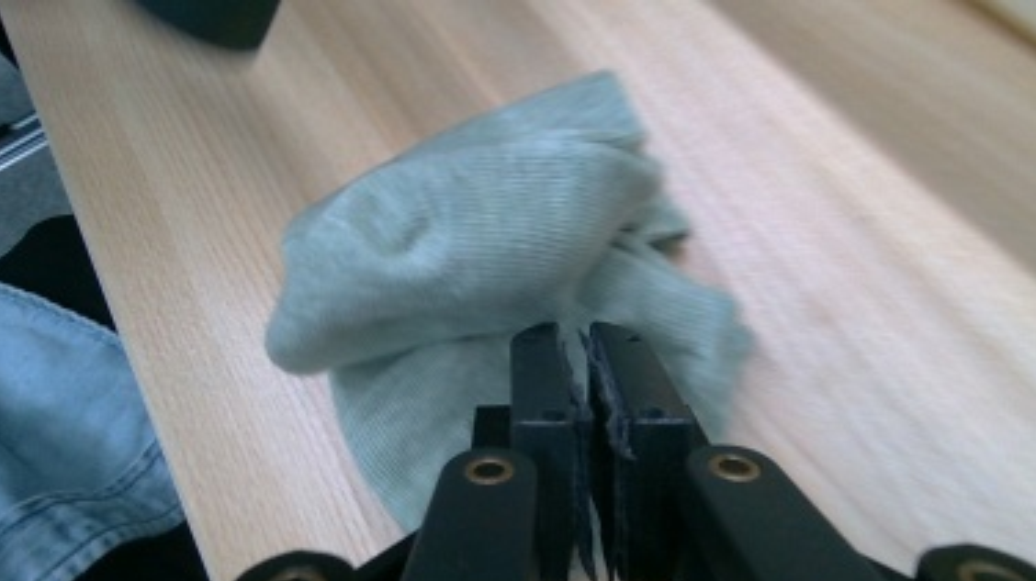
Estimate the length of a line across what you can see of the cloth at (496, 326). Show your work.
Physical size ~ 8.4 cm
Opposite edges: (339, 409), (683, 229)
Size in pixels = sqrt((683 - 339)**2 + (409 - 229)**2) = 388 px
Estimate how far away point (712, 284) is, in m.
0.131
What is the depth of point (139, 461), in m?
0.219
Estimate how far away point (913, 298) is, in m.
0.123
